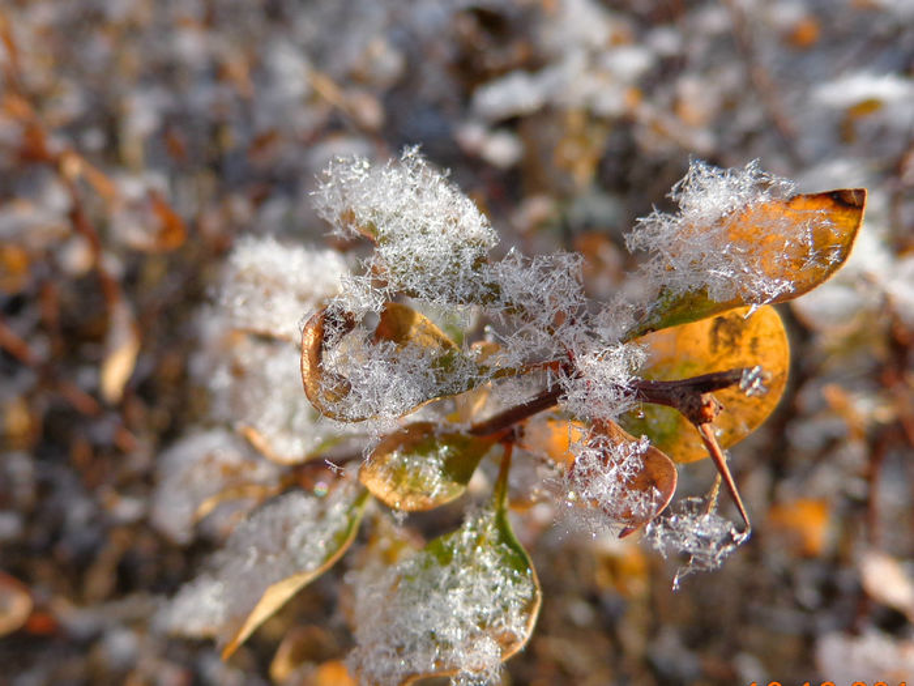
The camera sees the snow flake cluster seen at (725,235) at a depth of 0.058 metres.
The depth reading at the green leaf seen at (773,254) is 0.057 metres.
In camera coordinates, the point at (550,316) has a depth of 0.060 metres.
